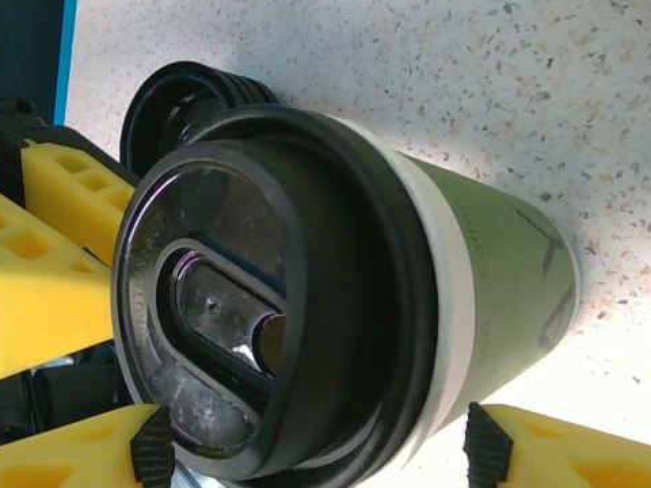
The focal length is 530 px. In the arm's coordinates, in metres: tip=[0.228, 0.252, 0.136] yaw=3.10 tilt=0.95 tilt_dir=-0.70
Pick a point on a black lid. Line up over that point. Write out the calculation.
Black lid: at (273, 227)
Spot straight below the gripper: (328, 427)
Error right in the picture ≈ -0.010 m
Error up in the picture ≈ 0.037 m
Picture right, in the arm's axes = (cos(yaw), sin(yaw)) = (cos(3.10), sin(3.10)) = (-0.999, 0.042)
Picture up, in the arm's axes = (-sin(yaw), cos(yaw)) = (-0.042, -0.999)
Move = error right × picture right + error up × picture up = -0.010 × (-0.999, 0.042) + 0.037 × (-0.042, -0.999) = (0.008, -0.037) m
Goal = tip + move = (0.228, 0.252) + (0.008, -0.037) = (0.236, 0.215) m
Distance to move = √(0.008² + (-0.037)²) = 0.038 m
Already lined up (within 0.02 m)? 0.038 ≥ 0.02, so no
